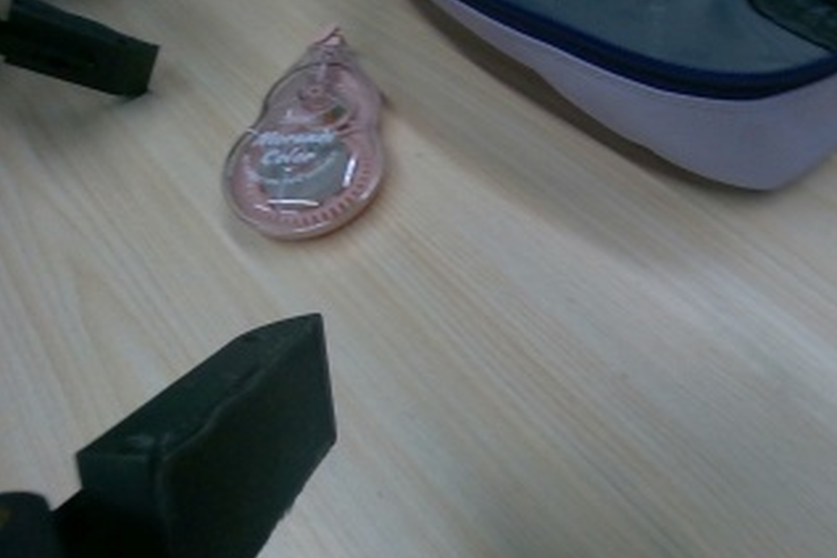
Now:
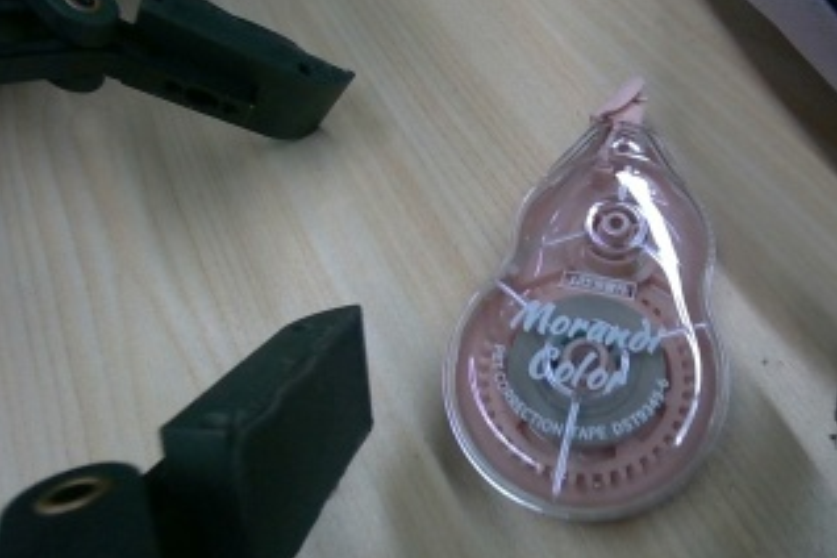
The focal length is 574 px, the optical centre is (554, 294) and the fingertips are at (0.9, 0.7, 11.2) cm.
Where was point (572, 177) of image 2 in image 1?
[292, 76]
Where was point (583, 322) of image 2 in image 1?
[292, 135]
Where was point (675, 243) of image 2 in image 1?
[353, 98]
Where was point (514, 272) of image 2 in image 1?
[259, 125]
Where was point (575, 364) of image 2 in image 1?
[287, 154]
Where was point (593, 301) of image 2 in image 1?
[302, 128]
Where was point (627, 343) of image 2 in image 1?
[318, 140]
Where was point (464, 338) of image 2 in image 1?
[228, 157]
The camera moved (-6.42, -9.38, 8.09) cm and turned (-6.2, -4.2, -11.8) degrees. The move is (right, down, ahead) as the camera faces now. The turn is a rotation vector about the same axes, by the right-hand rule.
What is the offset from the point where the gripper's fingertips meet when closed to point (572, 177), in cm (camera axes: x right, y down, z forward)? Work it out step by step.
Match in image 1: (292, 76)
Lens distortion: small
Corrected for the turn = (292, 76) rotated by (6.2, 4.2, 11.8) degrees = (386, -38)
Disparity in y = -38 - 177 = -215 px
Pixels from centre = -38 - 294 = -332 px
Depth = (focal length * move down - pixels from centre * move ahead) / disparity = (574 * (-9.38) - (-332) * 8.09) / (-215) = (-5384.12 - (-2685.88)) / (-215) = -2698.24 / (-215) = 12.5 cm
Right of the camera = (x - centre x) * depth / focal length = (572 - 554) * 12.5 / 574 = 0.4 cm
Down from the camera = (y - centre y) * depth / focal length = (177 - 294) * 12.5 / 574 = -2.5 cm
Offset = (right, down, depth) - fingertips = (0.4, -2.5, 12.5) - (0.9, 0.7, 11.2) = (-0.5, -3.2, 1.3) cm
Between the fingers? no
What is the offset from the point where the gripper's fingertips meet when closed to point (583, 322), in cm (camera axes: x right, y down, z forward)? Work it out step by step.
Match in image 1: (292, 135)
Lens distortion: small
Corrected for the turn = (292, 135) rotated by (6.2, 4.2, 11.8) degrees = (376, 24)
Disparity in y = 24 - 322 = -298 px
Pixels from centre = 24 - 294 = -270 px
Depth = (focal length * move down - pixels from centre * move ahead) / disparity = (574 * (-9.38) - (-270) * 8.09) / (-298) = (-5384.12 - (-2184.3)) / (-298) = -3199.82 / (-298) = 10.7 cm
Right of the camera = (x - centre x) * depth / focal length = (583 - 554) * 10.7 / 574 = 0.5 cm
Down from the camera = (y - centre y) * depth / focal length = (322 - 294) * 10.7 / 574 = 0.5 cm
Offset = (right, down, depth) - fingertips = (0.5, 0.5, 10.7) - (0.9, 0.7, 11.2) = (-0.4, -0.2, -0.5) cm
Between the fingers? yes
